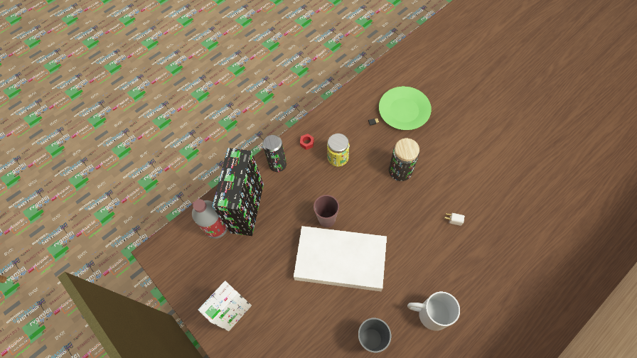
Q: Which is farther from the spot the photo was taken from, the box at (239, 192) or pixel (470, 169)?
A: pixel (470, 169)
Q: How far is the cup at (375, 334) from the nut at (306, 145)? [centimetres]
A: 56 cm
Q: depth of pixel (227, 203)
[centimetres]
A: 104 cm
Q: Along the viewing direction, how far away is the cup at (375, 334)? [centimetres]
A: 109 cm
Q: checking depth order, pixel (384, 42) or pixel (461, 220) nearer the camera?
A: pixel (461, 220)
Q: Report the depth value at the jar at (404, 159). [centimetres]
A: 115 cm
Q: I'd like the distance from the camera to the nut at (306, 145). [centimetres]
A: 131 cm
